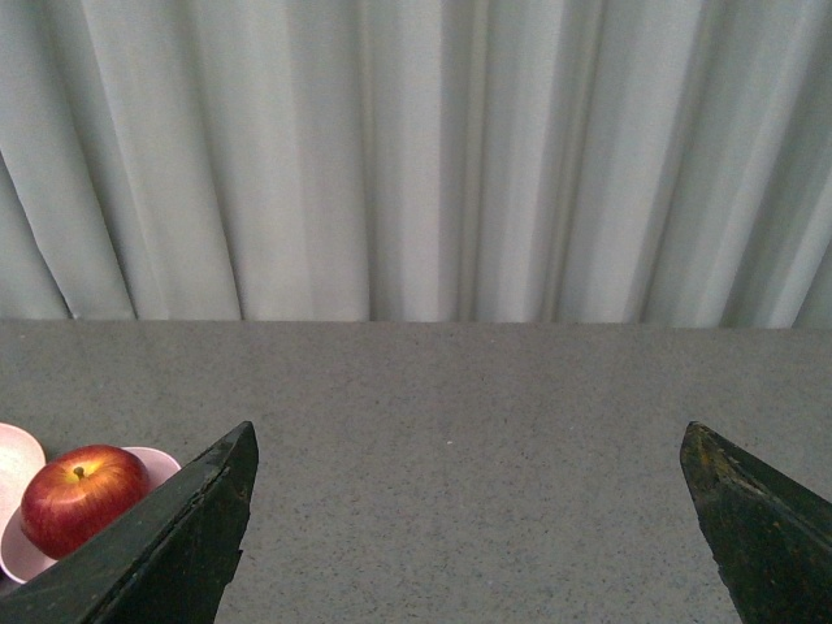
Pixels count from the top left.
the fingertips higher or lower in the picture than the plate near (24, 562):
higher
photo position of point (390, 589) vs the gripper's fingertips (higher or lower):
lower
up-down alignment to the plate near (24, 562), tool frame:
down by 26.2 cm
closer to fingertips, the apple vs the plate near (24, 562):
the apple
